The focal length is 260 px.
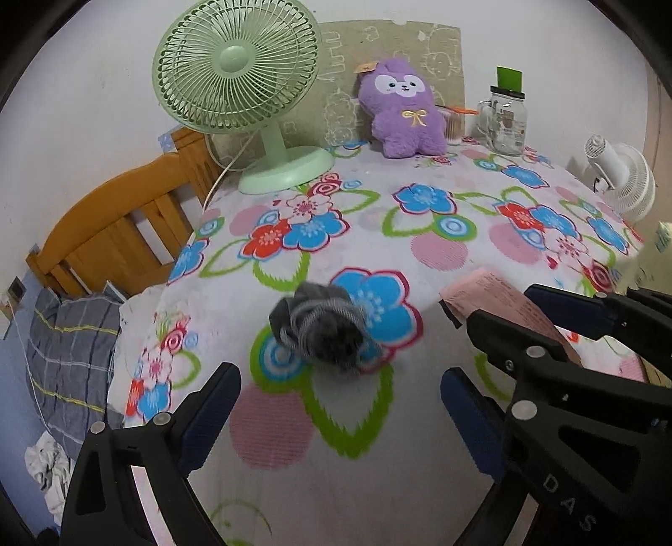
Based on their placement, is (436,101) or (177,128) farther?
(436,101)

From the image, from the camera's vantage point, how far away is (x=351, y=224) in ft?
0.882

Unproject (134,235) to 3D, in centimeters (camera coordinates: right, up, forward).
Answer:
(-54.3, 15.4, 51.8)

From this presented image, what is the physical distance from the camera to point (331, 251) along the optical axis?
0.796ft

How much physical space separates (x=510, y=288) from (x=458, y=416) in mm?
79

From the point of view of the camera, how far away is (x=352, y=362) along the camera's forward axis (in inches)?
5.93

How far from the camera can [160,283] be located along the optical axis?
2.099 ft

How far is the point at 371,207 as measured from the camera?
11.26 inches

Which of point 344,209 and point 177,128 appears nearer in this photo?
point 344,209

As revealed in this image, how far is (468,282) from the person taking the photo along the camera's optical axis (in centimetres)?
12.9

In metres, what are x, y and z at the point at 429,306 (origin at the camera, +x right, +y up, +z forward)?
(0.067, -0.010, 0.183)

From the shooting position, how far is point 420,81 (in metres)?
0.332

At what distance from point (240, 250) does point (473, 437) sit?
27.4 cm

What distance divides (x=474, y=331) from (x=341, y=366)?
0.088 metres

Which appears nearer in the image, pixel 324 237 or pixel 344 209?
pixel 324 237

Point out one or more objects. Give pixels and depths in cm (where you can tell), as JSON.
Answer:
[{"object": "grey checked pillow", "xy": [72, 357]}, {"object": "purple plush toy", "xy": [403, 114], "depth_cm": 33.9}, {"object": "patterned beige board", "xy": [441, 54]}, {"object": "green desk fan", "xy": [240, 95], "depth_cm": 22.4}, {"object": "glass jar", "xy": [504, 122]}, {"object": "pink packet", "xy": [500, 302], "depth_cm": 11.6}]

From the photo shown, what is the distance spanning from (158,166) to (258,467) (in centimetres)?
57.7

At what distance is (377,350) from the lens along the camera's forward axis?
167 mm
